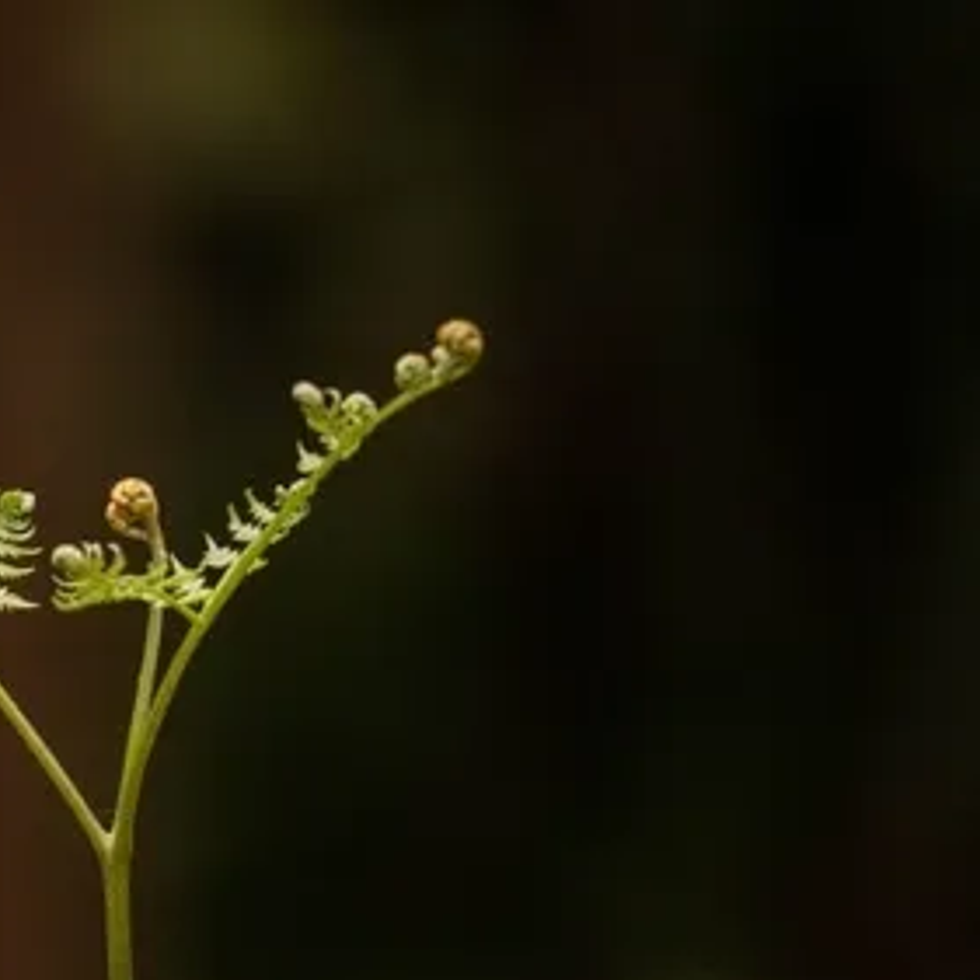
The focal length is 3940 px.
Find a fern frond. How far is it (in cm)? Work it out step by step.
Pixel: (252, 507)
Edge pixels: (61, 608), (479, 340)
Apparent size = √((479 - 61)² + (608 - 340)²) = 497 px
Physical size ≈ 7.9 cm
Depth = focal length · physical size / apparent size = 3940 · 7.9 / 497 = 62.6 cm
